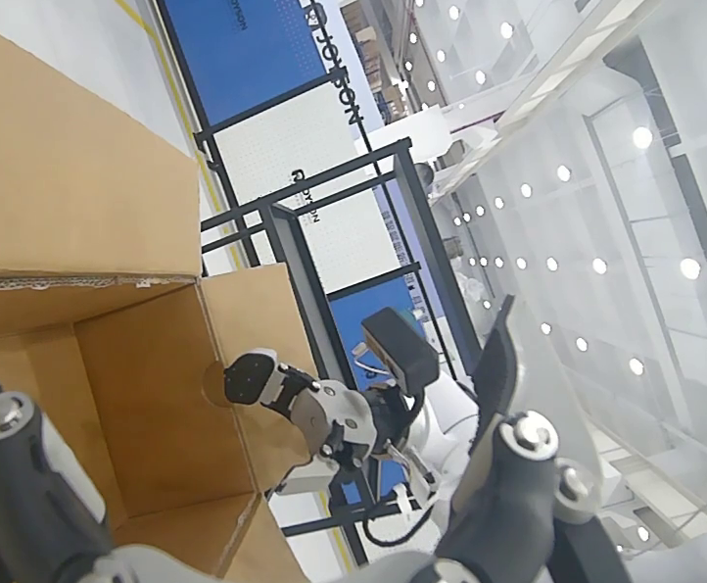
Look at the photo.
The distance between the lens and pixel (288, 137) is 3.09 metres.
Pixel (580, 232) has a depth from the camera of 5.68 metres.
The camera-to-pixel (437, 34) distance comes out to 5.72 metres.
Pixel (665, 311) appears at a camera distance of 5.05 metres.
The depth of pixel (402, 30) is 5.69 metres.
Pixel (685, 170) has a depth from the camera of 4.53 metres.
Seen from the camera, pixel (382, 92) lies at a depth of 5.74 metres.
